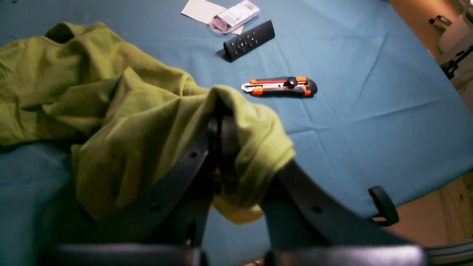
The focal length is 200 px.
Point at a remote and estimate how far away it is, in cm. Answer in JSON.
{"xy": [249, 40], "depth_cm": 43.7}
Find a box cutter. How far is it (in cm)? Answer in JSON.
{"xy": [278, 86], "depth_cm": 40.6}
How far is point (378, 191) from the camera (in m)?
0.369
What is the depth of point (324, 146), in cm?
39.2
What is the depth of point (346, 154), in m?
0.398
